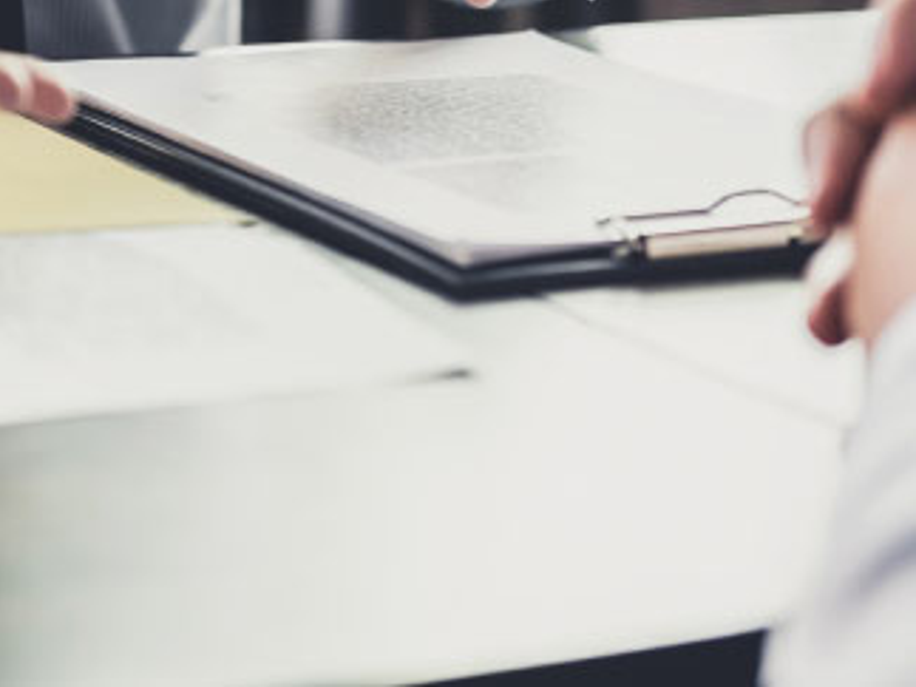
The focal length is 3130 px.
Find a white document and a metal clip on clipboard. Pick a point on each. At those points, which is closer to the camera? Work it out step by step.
White document: at (458, 137), depth ≈ 119.4 cm
Metal clip on clipboard: at (713, 228), depth ≈ 108.2 cm
Depths: 108.2 < 119.4
Closer to the camera: metal clip on clipboard
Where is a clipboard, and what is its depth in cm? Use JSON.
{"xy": [599, 262], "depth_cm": 106.3}
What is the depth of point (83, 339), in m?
0.966
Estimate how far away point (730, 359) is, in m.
0.994
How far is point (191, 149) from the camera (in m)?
1.166
